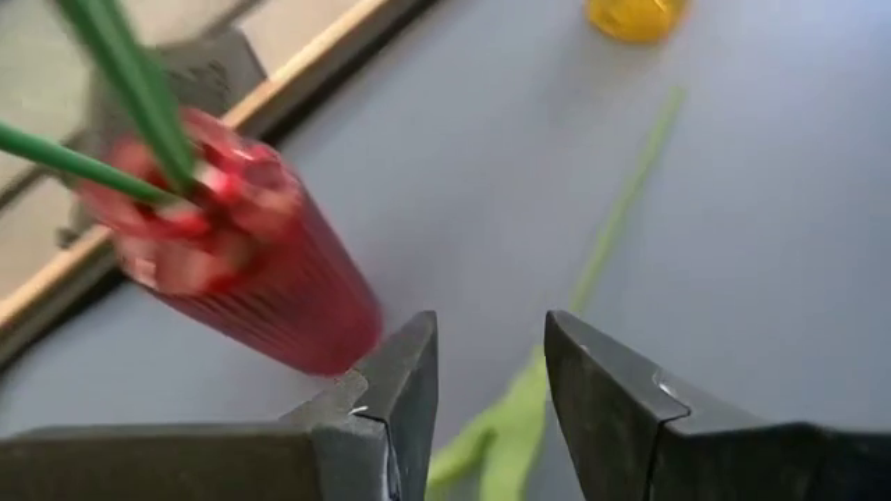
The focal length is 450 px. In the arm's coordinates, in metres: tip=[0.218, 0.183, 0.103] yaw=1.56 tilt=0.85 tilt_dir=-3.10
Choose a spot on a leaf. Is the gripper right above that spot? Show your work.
Leaf: at (508, 416)
Spot straight below the gripper: (488, 410)
Offset right in the picture ~ 0.009 m
Offset up in the picture ~ -0.003 m
Picture right, in the arm's axes = (cos(yaw), sin(yaw)) = (cos(1.56), sin(1.56)) = (0.011, 1.000)
Picture up, in the arm's axes = (-sin(yaw), cos(yaw)) = (-1.000, 0.011)
Move = offset right * picture right + offset up * picture up = 0.009 * (0.011, 1.000) + (-0.003) * (-1.000, 0.011) = (0.003, 0.009) m
Goal = tip + move = (0.218, 0.183) + (0.003, 0.009) = (0.221, 0.192) m
Distance to move = sqrt(0.003**2 + 0.009**2) = 0.009 m
Lined up (within 0.02 m)? 0.009 < 0.02, so yes
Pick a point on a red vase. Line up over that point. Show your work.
Red vase: at (238, 251)
Spot straight below the gripper: (488, 410)
Offset right in the picture ~ -0.062 m
Offset up in the picture ~ 0.018 m
Picture right, in the arm's axes = (cos(yaw), sin(yaw)) = (cos(1.56), sin(1.56)) = (0.011, 1.000)
Picture up, in the arm's axes = (-sin(yaw), cos(yaw)) = (-1.000, 0.011)
Move = offset right * picture right + offset up * picture up = -0.062 * (0.011, 1.000) + 0.018 * (-1.000, 0.011) = (-0.019, -0.062) m
Goal = tip + move = (0.218, 0.183) + (-0.019, -0.062) = (0.199, 0.121) m
Distance to move = sqrt((-0.019)**2 + (-0.062)**2) = 0.065 m
Already lined up (within 0.02 m)? 0.065 >= 0.02, so no
